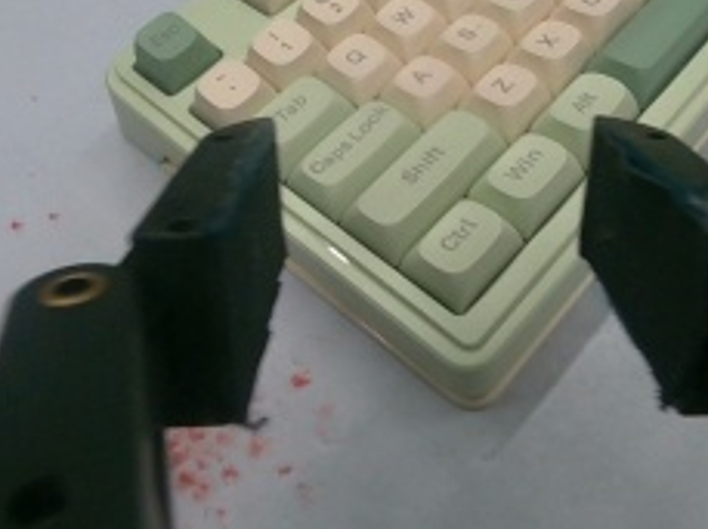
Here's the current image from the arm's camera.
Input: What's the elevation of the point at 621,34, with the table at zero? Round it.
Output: 1 inch
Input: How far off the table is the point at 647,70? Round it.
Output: 1 inch
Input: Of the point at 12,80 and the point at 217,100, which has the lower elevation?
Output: The point at 12,80
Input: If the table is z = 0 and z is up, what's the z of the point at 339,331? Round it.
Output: 0 inches
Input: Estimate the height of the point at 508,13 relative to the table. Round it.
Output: 1 inch
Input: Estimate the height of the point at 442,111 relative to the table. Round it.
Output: 1 inch
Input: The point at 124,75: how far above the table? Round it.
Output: 1 inch
